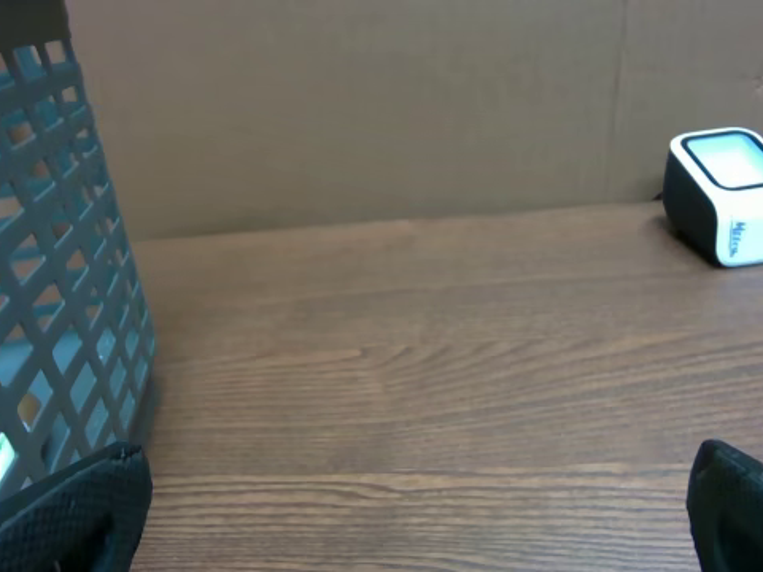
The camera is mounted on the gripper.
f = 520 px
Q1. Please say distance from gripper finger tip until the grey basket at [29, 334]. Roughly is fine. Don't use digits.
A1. One hundred ninety-five millimetres.

